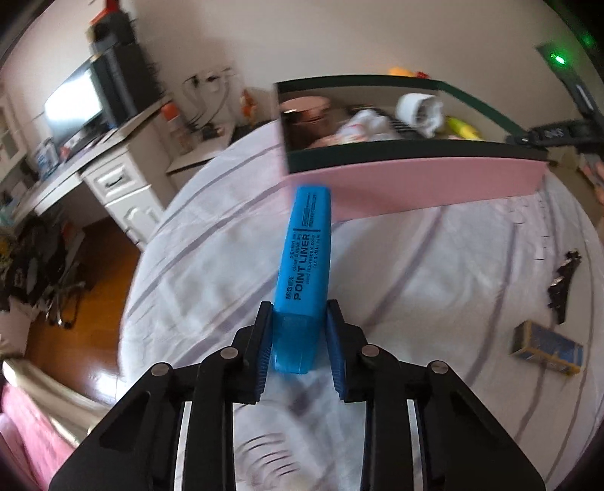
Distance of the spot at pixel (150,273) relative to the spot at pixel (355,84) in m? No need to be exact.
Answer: 0.35 meters
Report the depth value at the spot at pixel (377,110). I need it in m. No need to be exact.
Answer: 0.25 meters
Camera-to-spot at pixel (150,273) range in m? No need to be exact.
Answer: 0.16 meters
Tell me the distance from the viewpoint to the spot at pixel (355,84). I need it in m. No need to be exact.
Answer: 0.27 meters
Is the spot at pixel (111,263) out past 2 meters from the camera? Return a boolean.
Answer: False
